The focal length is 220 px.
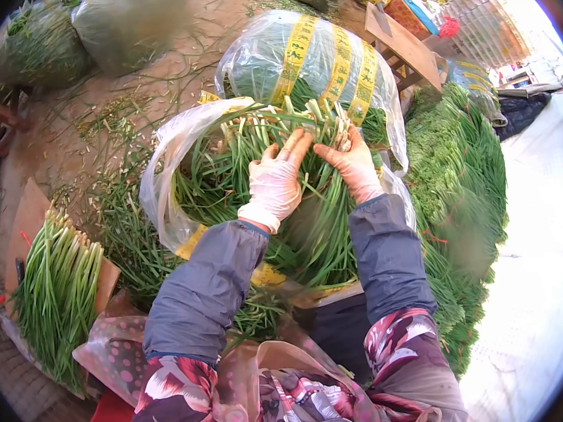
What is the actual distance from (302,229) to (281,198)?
10.5cm

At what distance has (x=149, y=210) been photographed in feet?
1.293

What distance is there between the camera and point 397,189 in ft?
1.417

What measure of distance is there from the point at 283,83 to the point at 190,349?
0.590 metres

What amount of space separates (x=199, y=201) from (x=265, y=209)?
213 mm

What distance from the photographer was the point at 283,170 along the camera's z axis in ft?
1.007

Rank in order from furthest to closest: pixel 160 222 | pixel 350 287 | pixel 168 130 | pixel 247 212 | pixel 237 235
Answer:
pixel 350 287
pixel 160 222
pixel 168 130
pixel 247 212
pixel 237 235

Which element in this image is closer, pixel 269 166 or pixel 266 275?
pixel 269 166

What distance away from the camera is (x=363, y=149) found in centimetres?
30.9

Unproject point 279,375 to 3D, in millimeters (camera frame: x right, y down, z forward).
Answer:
(-2, 234, 240)

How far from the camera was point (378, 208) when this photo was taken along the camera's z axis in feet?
0.918

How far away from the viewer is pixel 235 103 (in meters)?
0.375

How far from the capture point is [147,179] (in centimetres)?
35.8

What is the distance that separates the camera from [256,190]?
1.038 feet

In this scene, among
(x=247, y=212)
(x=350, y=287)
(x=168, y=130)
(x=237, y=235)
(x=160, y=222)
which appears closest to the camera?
(x=237, y=235)

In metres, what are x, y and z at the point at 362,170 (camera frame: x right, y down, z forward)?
(0.119, -0.059, 0.299)

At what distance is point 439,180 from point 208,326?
718 millimetres

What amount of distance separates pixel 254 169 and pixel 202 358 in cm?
27.6

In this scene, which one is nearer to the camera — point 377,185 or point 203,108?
point 377,185

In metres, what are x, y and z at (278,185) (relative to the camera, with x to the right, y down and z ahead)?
(-0.004, -0.036, 0.305)

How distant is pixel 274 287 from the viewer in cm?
42.9

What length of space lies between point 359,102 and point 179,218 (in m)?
0.573

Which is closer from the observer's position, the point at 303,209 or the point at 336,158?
the point at 336,158
